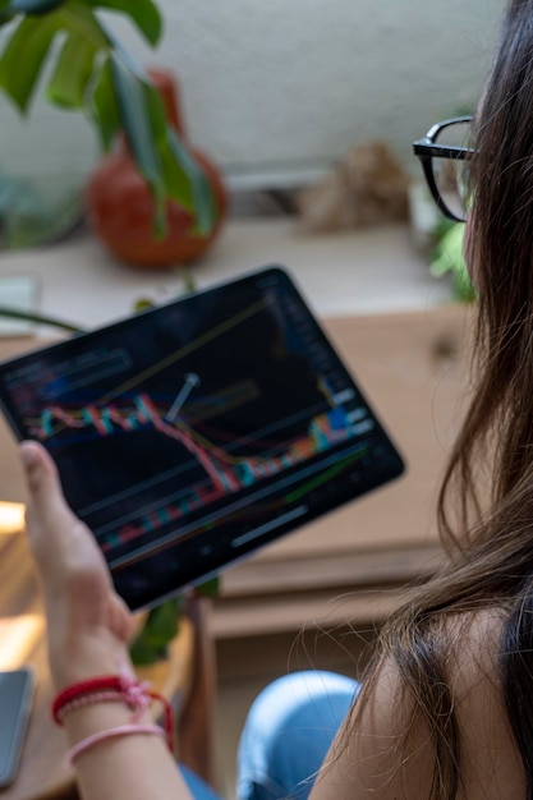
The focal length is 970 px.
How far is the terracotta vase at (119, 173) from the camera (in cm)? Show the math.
Opposite edges: (156, 70), (156, 268)
Physical span ≈ 28.2 cm
Apparent span = 268 − 70 = 198 px
Depth = focal length × physical span / apparent span = 970 × 28.2 / 198 = 138.2 cm
